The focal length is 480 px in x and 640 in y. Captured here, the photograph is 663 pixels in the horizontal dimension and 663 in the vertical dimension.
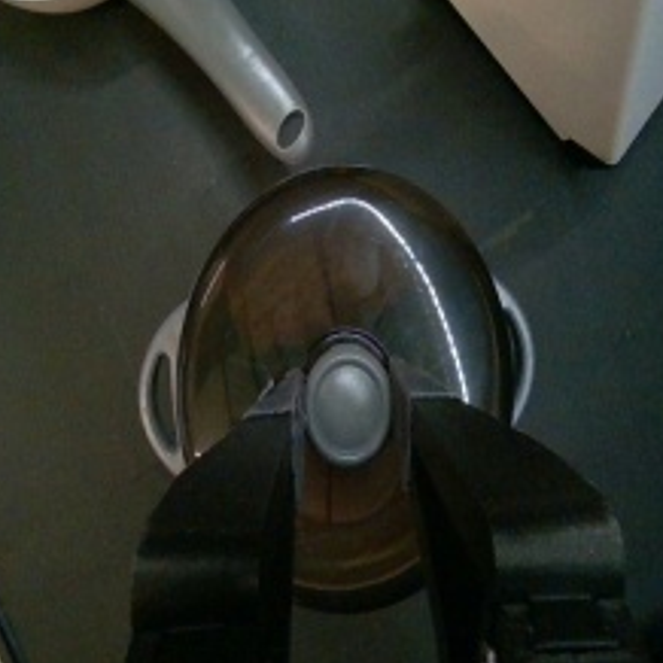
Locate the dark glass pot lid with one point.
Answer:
(293,275)

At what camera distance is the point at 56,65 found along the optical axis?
22.2cm

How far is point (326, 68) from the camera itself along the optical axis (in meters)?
0.216

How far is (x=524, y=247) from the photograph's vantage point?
22.0cm

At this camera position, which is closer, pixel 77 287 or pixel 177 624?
pixel 177 624

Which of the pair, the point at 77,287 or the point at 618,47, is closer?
the point at 618,47

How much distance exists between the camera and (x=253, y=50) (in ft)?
0.643

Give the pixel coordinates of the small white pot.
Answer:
[159,375]

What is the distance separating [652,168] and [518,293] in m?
0.075

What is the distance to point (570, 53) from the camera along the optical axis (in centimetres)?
18.1

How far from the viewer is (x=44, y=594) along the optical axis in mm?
231

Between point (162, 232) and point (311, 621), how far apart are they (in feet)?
0.505

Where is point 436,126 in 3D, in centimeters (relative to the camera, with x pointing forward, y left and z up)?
(21.8, -4.8, 7.0)

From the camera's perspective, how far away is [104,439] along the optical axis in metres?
0.229

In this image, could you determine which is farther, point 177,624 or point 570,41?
point 570,41

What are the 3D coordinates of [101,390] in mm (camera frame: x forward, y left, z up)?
(228, 111, -21)

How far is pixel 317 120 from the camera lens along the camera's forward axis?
0.217 m

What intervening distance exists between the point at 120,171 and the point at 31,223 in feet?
0.153

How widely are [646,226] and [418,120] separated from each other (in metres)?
0.112
